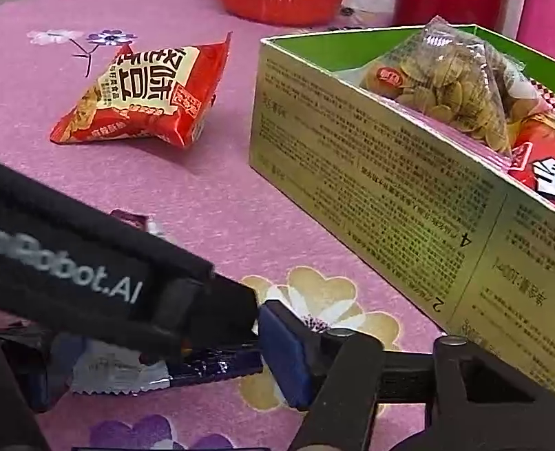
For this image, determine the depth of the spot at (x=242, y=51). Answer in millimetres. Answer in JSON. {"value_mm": 429}
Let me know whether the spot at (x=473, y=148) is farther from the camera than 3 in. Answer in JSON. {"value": true}
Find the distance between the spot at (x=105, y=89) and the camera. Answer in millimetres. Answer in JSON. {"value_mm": 264}
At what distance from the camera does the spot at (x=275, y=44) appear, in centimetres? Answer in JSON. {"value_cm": 22.6}
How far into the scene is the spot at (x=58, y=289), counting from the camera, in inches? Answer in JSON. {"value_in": 2.5}
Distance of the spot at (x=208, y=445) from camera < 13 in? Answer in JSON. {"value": true}
